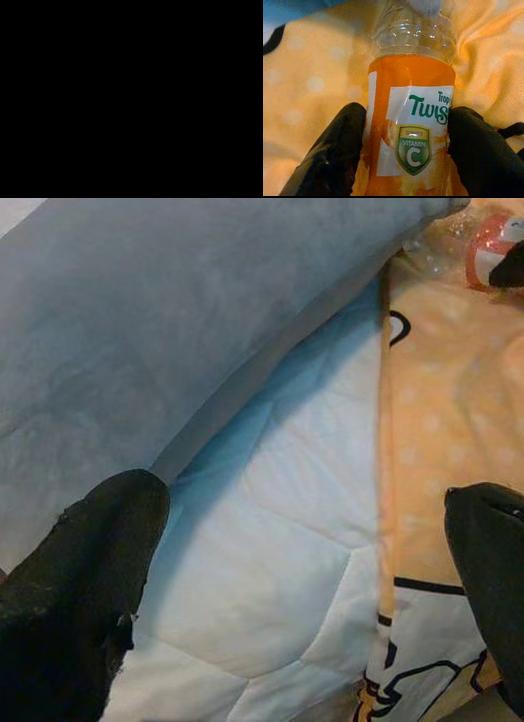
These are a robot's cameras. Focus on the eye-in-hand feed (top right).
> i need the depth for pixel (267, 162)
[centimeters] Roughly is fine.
10
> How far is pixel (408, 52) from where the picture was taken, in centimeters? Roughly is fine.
8
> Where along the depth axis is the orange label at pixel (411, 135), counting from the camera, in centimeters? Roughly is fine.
8
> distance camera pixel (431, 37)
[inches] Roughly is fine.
3
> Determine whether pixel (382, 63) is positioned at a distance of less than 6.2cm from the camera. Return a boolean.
False
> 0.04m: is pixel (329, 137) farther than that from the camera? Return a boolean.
True
